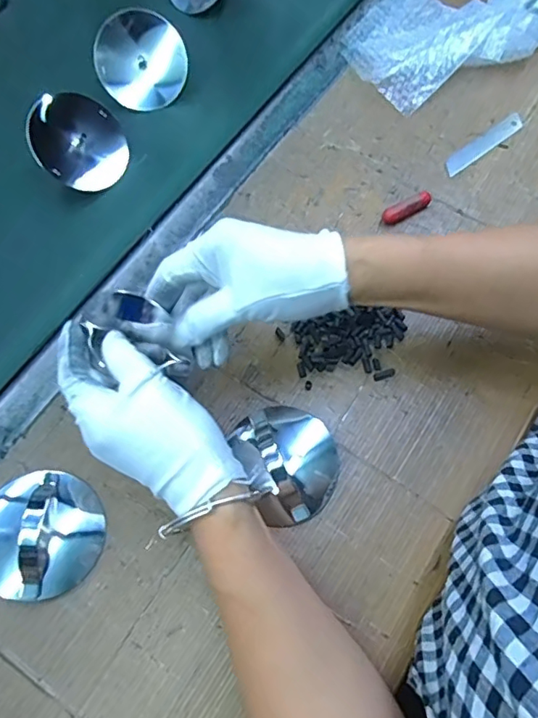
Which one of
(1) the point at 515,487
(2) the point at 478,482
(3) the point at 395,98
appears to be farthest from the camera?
(3) the point at 395,98

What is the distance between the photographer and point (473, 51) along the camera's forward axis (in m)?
0.517

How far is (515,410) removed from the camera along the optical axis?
40.7 cm

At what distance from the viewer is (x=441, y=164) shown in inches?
19.66

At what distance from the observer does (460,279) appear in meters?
0.335

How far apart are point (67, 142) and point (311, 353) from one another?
0.287 metres

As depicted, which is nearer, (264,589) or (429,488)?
(264,589)

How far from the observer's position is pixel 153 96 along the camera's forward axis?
1.712ft

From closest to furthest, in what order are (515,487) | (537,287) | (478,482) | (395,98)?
(515,487) < (537,287) < (478,482) < (395,98)

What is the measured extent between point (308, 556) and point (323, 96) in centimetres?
43.6

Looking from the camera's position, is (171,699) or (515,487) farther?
(171,699)

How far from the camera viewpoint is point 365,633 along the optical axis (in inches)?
13.97

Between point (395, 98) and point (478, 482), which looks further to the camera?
point (395, 98)

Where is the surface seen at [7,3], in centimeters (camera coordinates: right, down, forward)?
(-29.3, -39.8, 59.2)

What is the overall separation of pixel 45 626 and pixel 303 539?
181 millimetres

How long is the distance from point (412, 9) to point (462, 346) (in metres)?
0.390

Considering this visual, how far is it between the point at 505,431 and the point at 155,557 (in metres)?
0.274

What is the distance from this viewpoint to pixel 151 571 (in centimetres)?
36.5

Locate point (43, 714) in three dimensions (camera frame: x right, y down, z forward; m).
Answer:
(-0.142, 0.223, 0.332)

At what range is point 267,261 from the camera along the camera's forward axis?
0.331m

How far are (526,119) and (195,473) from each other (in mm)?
470

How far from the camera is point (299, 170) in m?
0.497

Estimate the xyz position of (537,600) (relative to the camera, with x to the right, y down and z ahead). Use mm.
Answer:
(109, 98, 214)
